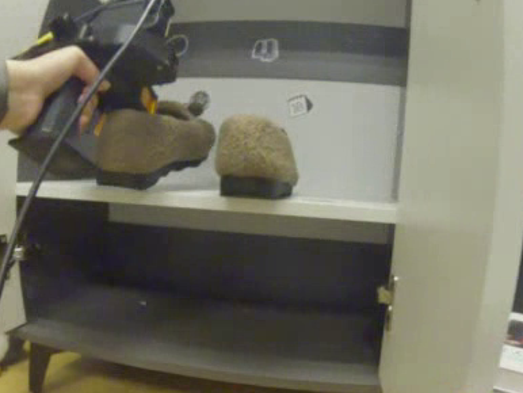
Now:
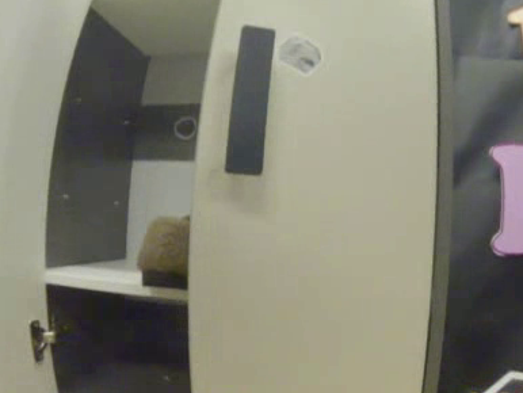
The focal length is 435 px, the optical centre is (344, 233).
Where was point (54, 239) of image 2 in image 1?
[28, 152]
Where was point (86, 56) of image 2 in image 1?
out of view
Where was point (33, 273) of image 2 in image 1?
[3, 184]
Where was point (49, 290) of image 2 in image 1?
[19, 202]
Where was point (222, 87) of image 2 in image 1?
moved
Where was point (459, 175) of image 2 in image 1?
hidden
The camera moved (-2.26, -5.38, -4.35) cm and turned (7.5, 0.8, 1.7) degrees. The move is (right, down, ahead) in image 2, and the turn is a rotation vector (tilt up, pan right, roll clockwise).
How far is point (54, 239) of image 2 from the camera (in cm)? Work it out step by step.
In image 1: (28, 152)
Lens distortion: too large to triangulate
Depth by eye ~ 49.9 cm
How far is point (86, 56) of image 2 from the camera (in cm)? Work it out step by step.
In image 1: out of view, so can't triangulate
Depth by eye ~ 51.2 cm
